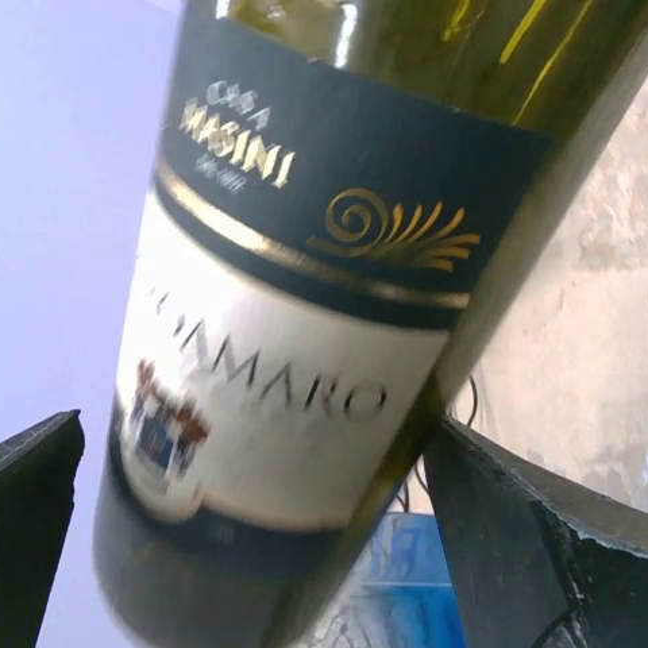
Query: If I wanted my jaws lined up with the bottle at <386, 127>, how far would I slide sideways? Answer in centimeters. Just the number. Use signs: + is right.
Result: 2.1
